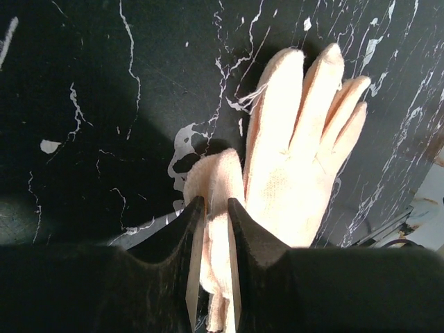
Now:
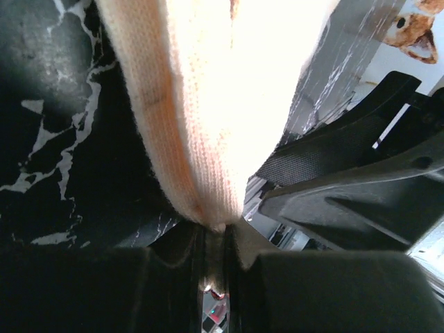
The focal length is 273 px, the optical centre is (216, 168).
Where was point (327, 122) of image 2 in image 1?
[377, 237]
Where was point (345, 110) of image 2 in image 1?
[404, 224]
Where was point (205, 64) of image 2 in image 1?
[222, 243]
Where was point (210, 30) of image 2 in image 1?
[224, 231]
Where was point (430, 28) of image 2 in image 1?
out of view
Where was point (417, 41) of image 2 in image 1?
out of view
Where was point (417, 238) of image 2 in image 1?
out of view
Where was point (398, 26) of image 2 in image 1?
out of view
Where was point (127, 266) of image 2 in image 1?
on the gripper
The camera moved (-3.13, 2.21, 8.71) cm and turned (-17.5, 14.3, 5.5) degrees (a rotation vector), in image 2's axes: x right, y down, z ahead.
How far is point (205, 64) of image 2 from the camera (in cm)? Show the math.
In image 1: (222, 243)
Lens distortion: small
Corrected for the turn = (222, 243) rotated by (17.5, -14.3, -5.5) degrees = (157, 161)
Parallax in y = 161 - 64 = 97 px
Pixels from centre = 161 - 168 = -7 px
Depth = (focal length * move down - pixels from centre * move ahead) / parallax = (273 * 2.21 - (-7) * 8.71) / 97 = (603.33 - (-60.97)) / 97 = 664.3 / 97 = 6.8 cm
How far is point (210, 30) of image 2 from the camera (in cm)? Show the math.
In image 1: (224, 231)
Lens distortion: small
Corrected for the turn = (224, 231) rotated by (17.5, -14.3, -5.5) degrees = (157, 149)
Parallax in y = 149 - 30 = 119 px
Pixels from centre = 149 - 168 = -19 px
Depth = (focal length * move down - pixels from centre * move ahead) / parallax = (273 * 2.21 - (-19) * 8.71) / 119 = (603.33 - (-165.49)) / 119 = 768.82 / 119 = 6.5 cm
